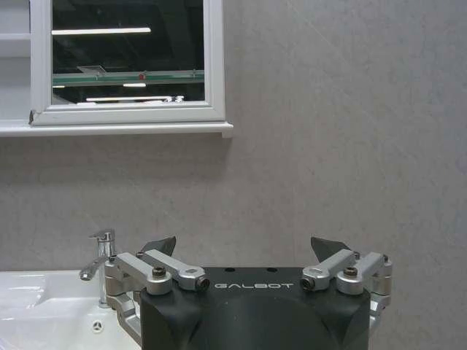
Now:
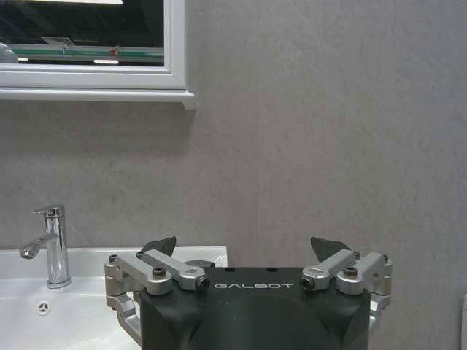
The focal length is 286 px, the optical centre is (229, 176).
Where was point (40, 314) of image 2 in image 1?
[95, 332]
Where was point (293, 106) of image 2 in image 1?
[326, 131]
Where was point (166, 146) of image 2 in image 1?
[205, 172]
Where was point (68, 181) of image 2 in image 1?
[116, 207]
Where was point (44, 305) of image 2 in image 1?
[98, 324]
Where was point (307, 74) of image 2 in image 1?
[338, 99]
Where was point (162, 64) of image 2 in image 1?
[203, 98]
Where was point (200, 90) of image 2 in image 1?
[237, 119]
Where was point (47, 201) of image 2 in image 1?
[97, 225]
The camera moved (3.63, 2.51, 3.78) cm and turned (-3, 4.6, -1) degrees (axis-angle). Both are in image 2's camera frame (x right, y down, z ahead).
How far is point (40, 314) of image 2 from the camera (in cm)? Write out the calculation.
Same point in image 1: (95, 332)
Lens distortion: small
With the camera's turn undone = (95, 332) rotated by (3, -4.6, 1) degrees = (67, 317)
Disparity in x = 67 - 40 = 27 px
Pixels from centre = 67 - 229 = -162 px
Depth = (focal length * move right - pixels from centre * move ahead) / disparity = (286 * 3.63 - (-162) * 3.78) / 27 = (1038.18 - (-612.36)) / 27 = 1650.54 / 27 = 61.1 cm
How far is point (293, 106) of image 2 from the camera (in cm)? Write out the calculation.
Same point in image 1: (326, 131)
Lens distortion: small
With the camera's turn undone = (326, 131) rotated by (3, -4.6, 1) degrees = (303, 118)
Disparity in y = 118 - 106 = 12 px
Pixels from centre = 118 - 176 = -58 px
Depth = (focal length * move down - pixels from centre * move ahead) / disparity = (286 * 2.51 - (-58) * 3.78) / 12 = (717.86 - (-219.24)) / 12 = 937.1 / 12 = 78.1 cm
